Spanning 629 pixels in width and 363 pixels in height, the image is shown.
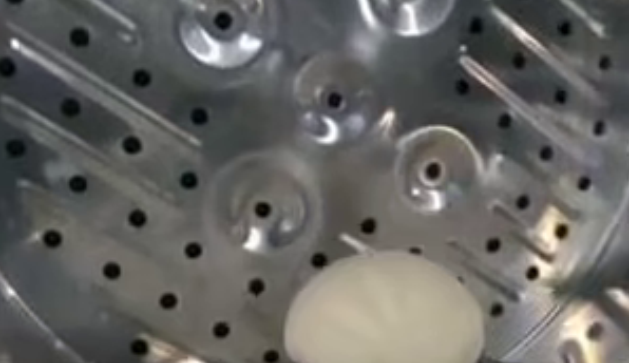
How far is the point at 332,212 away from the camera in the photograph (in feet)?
0.922

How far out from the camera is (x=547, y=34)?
286 millimetres

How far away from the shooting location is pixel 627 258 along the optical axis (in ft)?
0.930

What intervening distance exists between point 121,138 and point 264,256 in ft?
0.231

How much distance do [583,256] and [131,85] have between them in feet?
0.664

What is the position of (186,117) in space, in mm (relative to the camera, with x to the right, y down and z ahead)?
(-47, -24, 265)

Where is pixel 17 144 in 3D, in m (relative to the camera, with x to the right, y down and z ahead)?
(-0.105, -0.013, 0.256)

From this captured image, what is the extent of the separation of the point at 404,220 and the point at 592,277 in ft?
0.289

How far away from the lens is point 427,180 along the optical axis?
0.937 ft

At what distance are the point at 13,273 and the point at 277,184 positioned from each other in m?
0.102

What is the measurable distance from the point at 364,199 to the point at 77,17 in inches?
4.93

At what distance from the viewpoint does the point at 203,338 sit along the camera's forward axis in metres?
0.281

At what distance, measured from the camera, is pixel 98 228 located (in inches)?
10.47

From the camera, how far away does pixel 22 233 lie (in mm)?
261

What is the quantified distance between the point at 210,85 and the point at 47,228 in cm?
8.0

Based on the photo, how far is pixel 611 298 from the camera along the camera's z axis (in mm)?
278

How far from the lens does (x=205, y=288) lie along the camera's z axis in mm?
277

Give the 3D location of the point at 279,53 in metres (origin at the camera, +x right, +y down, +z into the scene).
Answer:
(-0.012, -0.047, 0.266)
